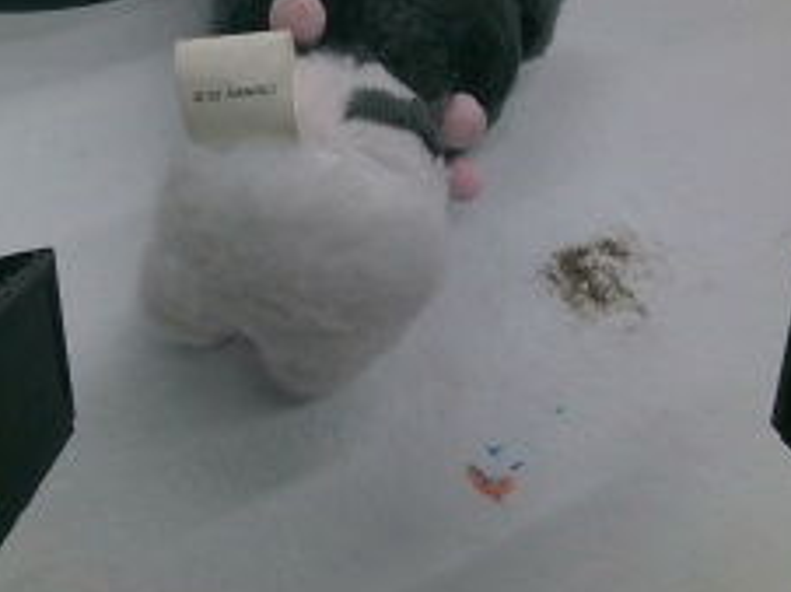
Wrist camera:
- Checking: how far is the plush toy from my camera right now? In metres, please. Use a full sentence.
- From the lens, the plush toy is about 0.109m away.
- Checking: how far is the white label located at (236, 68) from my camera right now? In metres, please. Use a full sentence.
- From the lens, the white label located at (236, 68) is about 0.109m away.
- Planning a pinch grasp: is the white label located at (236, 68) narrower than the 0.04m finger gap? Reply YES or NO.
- YES.
